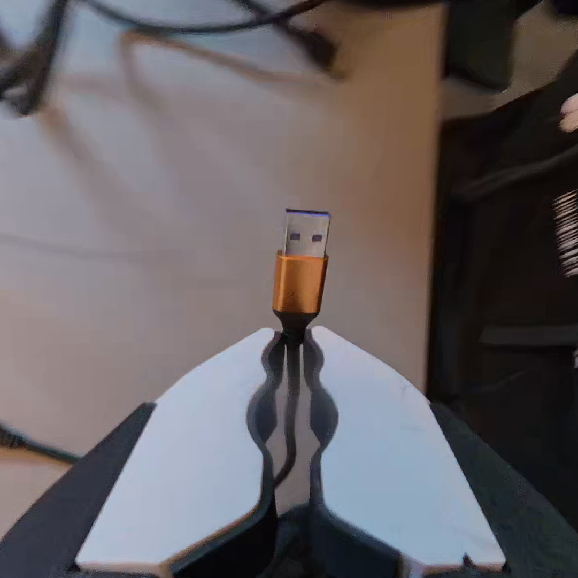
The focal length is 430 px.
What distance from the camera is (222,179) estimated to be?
256mm

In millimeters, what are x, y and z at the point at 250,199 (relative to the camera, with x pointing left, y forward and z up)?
(22, 261, 48)

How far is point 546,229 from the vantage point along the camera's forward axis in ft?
0.895

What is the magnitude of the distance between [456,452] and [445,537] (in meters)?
0.020

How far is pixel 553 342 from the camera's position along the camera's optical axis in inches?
9.99

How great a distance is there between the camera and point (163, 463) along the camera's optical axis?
0.076 m

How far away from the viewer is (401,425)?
8.6cm

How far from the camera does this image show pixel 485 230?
30.0 cm

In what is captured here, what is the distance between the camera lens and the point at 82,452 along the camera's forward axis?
7.94 inches

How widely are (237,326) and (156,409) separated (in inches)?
6.10

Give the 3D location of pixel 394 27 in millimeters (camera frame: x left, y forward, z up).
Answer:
(-72, 324, 170)

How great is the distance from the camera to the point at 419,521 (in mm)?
64

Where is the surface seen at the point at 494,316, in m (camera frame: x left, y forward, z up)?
(-0.135, 0.281, -0.021)

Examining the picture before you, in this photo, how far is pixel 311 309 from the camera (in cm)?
12.7
